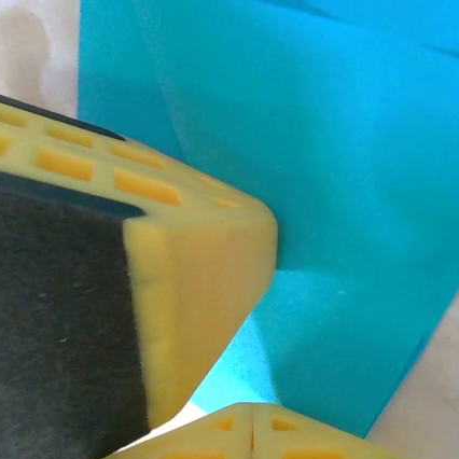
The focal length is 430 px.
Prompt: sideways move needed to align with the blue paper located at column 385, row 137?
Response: right 2 cm

